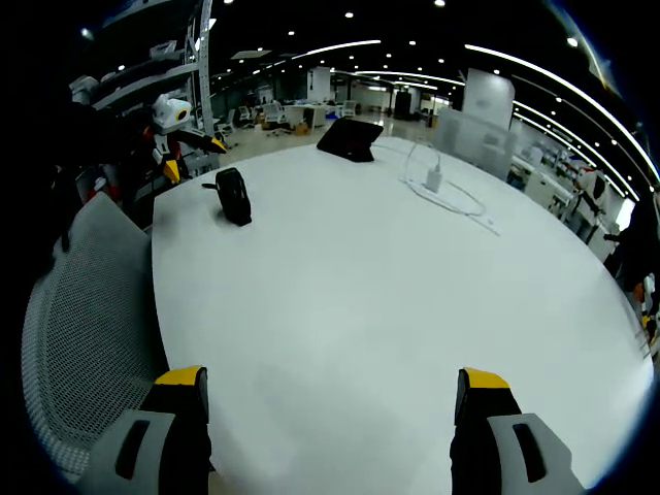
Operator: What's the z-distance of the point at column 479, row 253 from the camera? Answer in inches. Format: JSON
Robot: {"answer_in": 12.4}
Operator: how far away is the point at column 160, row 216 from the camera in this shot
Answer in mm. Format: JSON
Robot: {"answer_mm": 394}
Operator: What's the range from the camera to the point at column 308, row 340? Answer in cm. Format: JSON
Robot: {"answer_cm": 20.7}
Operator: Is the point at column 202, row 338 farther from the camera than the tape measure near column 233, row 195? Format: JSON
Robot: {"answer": false}
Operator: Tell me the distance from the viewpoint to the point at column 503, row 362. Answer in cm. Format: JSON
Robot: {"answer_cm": 18.0}
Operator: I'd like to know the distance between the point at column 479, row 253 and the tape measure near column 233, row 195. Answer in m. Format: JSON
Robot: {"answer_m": 0.436}
